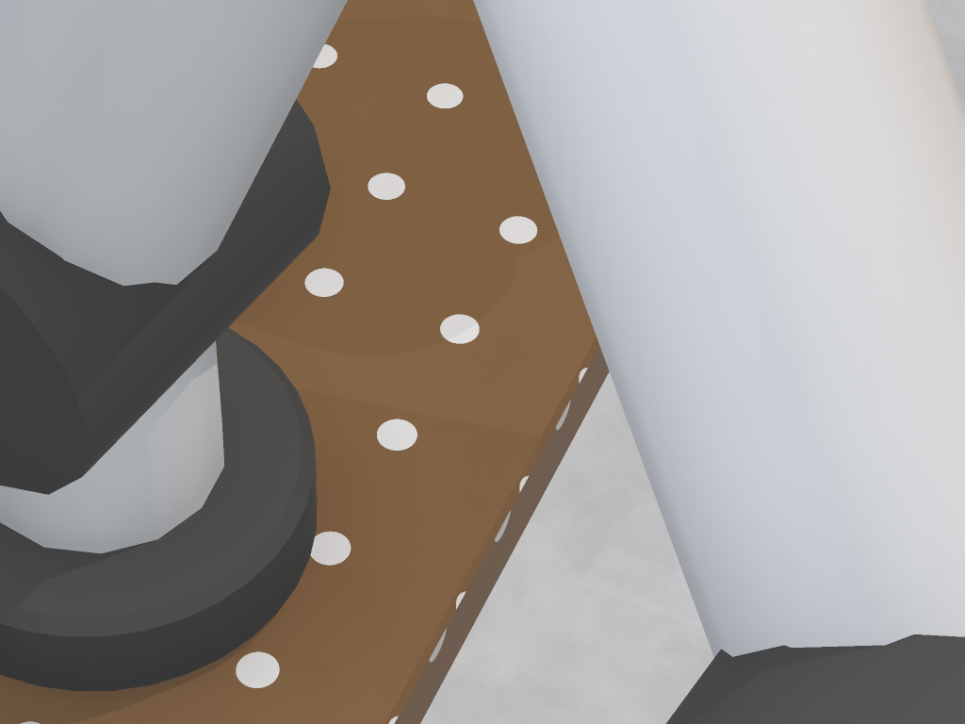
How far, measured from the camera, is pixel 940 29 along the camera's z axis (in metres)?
2.014

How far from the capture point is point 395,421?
0.855m

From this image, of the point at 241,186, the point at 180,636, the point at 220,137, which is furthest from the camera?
the point at 180,636

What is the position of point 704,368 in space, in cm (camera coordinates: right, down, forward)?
(3.7, 0.1, 45.6)

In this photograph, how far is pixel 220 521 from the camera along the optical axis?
78.4 centimetres

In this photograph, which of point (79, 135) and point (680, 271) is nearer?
point (680, 271)

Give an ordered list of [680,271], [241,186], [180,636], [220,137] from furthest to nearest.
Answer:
[180,636], [241,186], [220,137], [680,271]

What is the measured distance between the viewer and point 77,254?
668 millimetres

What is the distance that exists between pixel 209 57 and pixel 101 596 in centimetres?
22.2

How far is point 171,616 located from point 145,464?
4.5 cm

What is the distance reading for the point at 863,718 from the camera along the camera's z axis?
0.444 metres

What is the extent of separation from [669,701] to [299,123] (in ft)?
3.119

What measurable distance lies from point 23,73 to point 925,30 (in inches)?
9.65

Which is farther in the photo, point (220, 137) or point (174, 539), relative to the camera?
point (174, 539)

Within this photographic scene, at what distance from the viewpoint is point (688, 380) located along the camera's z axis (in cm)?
45.9

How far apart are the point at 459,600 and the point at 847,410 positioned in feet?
1.226

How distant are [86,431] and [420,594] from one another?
0.161 metres

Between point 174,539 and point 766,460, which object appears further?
point 174,539

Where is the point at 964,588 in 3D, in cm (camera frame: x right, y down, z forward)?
(8.0, 3.8, 45.4)

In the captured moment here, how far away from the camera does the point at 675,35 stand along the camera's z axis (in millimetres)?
443

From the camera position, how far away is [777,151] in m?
0.445

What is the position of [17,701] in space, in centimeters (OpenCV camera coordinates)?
(-13.4, 9.8, 78.4)

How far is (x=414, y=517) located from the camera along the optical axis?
831 millimetres
